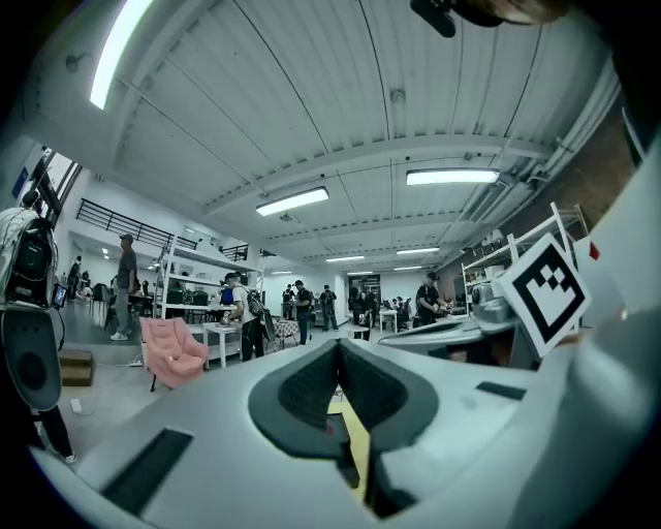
Question: What's the distance between the surface at <271, 278> and the surface at <190, 255>? Give it in m. Leave out the unit.
Answer: 3.57

Question: What's the distance between the surface at <312, 229> and the surface at <469, 212>? Give it in m. Leave out the unit.
Answer: 3.63

Question: What's the distance between the surface at <265, 242> and the surface at <367, 135>? Give it in m. Leave out the unit.
Answer: 3.66

Question: Guess how far the surface at <367, 135> is from the lens. Give it in m. Leave out the unit.
Answer: 1.44

Question: Tell me which of the surface at <469, 212> and the surface at <265, 242> sits nearer to the lens.
Answer: surface at <469, 212>

Question: So is the surface at <271, 278> further from the camera than 10 m, would you say? (Y/N)
Answer: N.

Question: depth check: the surface at <190, 255> vs the surface at <350, 227>, which is farther
Answer: surface at <350, 227>

